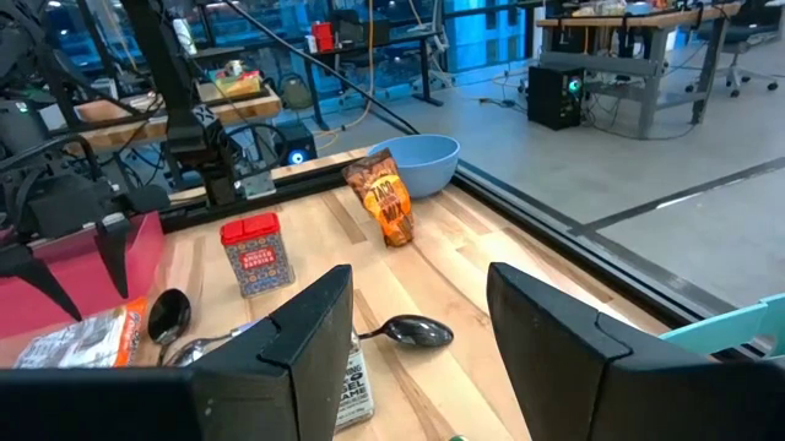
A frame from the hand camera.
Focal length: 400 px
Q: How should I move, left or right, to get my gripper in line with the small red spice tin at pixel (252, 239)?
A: left
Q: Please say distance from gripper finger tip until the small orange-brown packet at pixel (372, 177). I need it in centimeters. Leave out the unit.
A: 40.8
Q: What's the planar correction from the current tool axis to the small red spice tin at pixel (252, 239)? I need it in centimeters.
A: 16.5 left; 12.4 down
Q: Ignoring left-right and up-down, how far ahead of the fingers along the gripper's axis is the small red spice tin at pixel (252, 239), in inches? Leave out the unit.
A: 12.2
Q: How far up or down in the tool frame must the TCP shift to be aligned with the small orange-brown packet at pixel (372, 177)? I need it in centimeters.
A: 7.6 down
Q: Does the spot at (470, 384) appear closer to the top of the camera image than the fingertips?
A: no
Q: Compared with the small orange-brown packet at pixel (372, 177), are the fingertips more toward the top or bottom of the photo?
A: bottom
